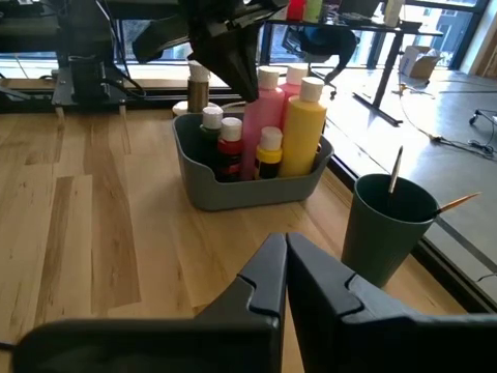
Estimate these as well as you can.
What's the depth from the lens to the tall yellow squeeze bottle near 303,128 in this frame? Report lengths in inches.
Depth: 16.5in.
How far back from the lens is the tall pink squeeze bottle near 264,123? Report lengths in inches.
Somewhere near 17.2in.
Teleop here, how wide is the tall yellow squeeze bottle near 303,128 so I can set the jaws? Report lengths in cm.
The tall yellow squeeze bottle near 303,128: about 4.9cm.
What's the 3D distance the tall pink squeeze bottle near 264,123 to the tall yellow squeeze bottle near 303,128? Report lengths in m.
I get 0.053m.
